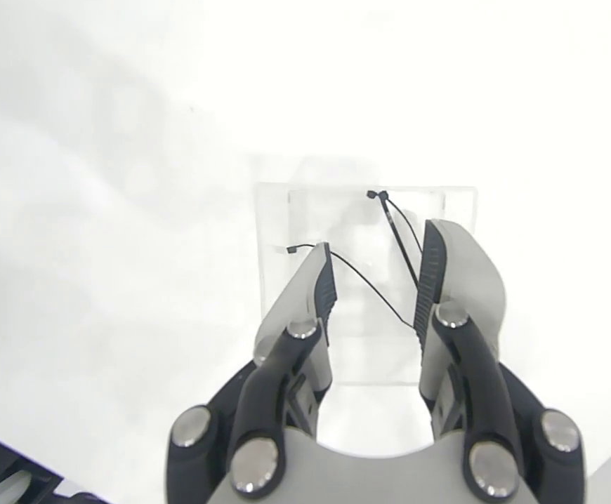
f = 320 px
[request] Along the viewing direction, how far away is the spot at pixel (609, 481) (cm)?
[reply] ~82.7 centimeters.
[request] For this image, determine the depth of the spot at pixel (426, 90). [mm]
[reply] ~148 millimeters.
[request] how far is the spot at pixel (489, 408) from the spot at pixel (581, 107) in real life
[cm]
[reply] ~16.9 centimeters.
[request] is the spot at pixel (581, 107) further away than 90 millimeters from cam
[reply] Yes.
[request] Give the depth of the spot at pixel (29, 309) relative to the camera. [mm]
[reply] ~217 millimeters.
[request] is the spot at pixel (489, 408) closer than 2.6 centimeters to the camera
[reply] No.
